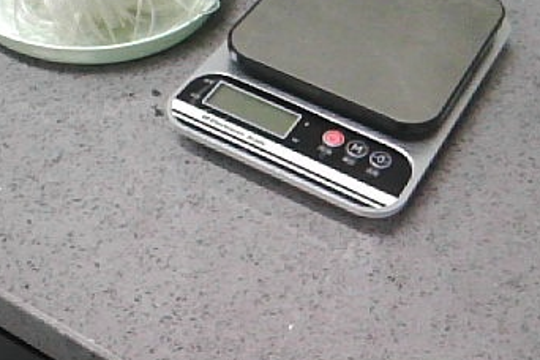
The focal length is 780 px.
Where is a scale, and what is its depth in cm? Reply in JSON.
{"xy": [337, 90], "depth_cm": 43.6}
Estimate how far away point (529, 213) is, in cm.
43.5
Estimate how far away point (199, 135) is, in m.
0.43
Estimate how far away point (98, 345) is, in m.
0.37
